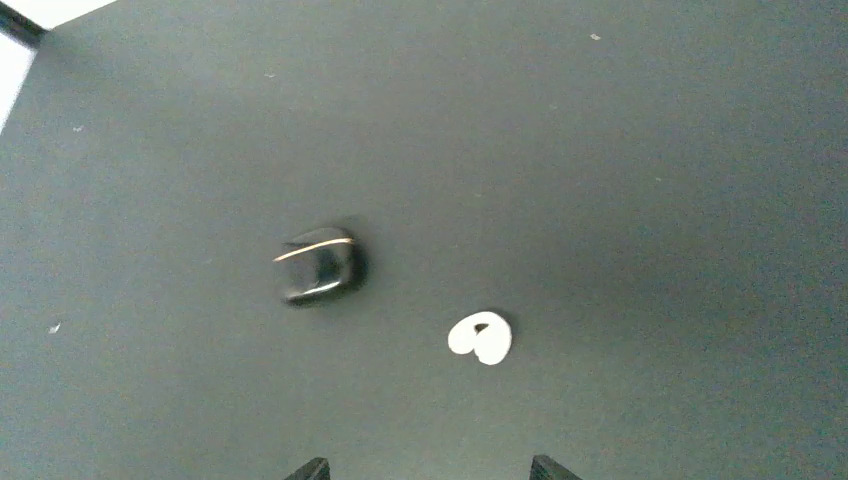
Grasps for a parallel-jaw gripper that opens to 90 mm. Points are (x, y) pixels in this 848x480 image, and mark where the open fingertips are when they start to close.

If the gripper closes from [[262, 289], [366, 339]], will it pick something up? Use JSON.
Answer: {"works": false, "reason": "slips"}

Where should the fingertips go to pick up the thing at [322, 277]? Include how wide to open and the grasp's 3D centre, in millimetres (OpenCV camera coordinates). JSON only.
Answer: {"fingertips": [[319, 346], [327, 205]], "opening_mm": 87, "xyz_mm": [-57, 18, 258]}

